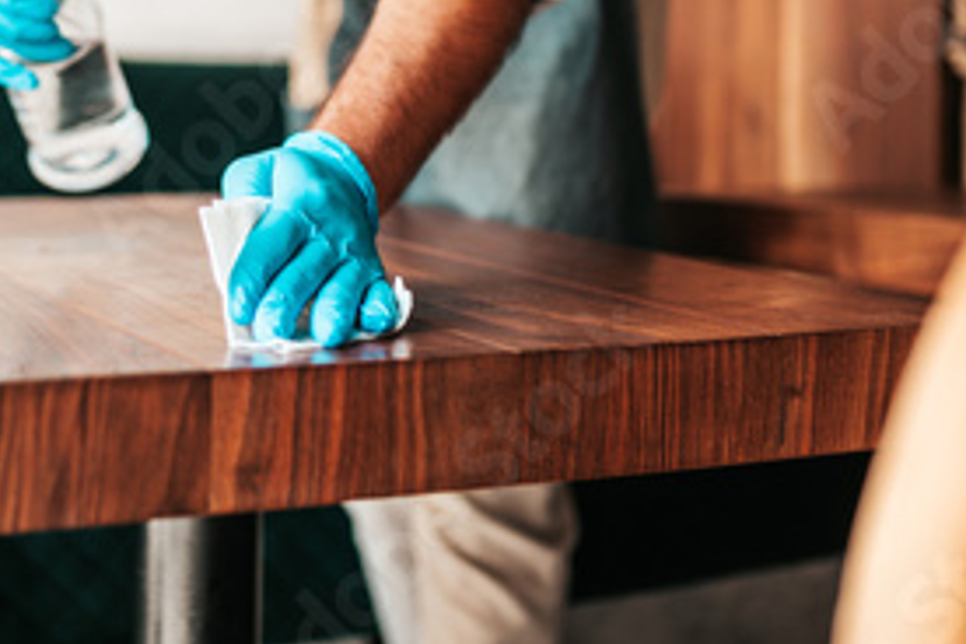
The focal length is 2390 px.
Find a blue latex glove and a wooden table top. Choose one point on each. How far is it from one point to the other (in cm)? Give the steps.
Blue latex glove: pixel (309, 243), depth ≈ 138.0 cm
Wooden table top: pixel (211, 428), depth ≈ 120.6 cm
Offset in the image plane ≈ 9.3 cm
Depth offset = 138.0 - 120.6 = 17.4 cm
Straight-line distance = sqrt(offset in the image plane^2 + depth offset^2) = sqrt(9.3^2 + 17.4^2) = 19.7 cm
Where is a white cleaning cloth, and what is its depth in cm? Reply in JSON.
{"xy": [222, 267], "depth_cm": 137.7}
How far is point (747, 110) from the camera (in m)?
3.464
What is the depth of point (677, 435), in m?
1.296
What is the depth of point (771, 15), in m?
3.390
